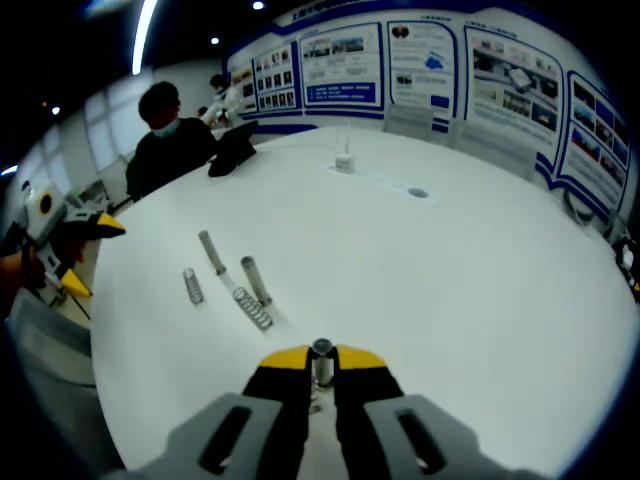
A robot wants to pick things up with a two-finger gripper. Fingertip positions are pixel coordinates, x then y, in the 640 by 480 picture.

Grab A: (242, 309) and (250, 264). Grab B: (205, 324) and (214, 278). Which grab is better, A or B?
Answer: A

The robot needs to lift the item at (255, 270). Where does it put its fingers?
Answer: [[234, 282], [274, 295]]

